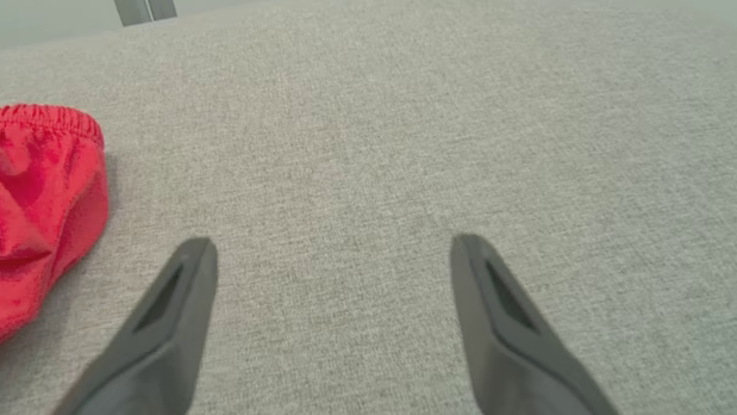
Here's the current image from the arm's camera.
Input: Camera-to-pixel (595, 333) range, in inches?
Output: 8.0 inches
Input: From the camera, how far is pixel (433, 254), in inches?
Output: 9.0 inches
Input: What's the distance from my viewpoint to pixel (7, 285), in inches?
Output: 7.5 inches
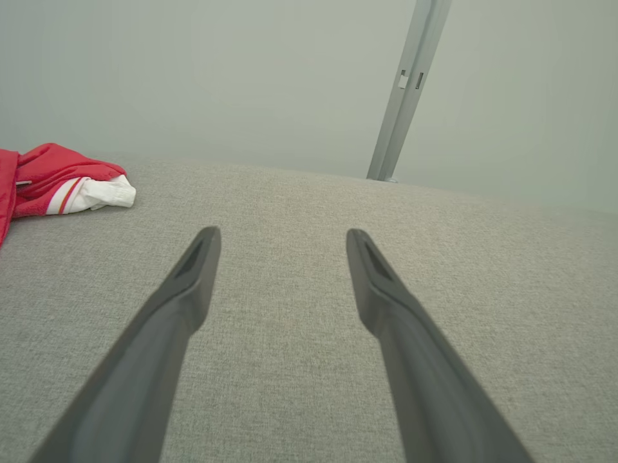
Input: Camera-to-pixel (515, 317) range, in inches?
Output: 11.0 inches
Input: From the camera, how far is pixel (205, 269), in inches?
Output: 3.3 inches
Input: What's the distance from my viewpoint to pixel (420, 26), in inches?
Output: 25.7 inches
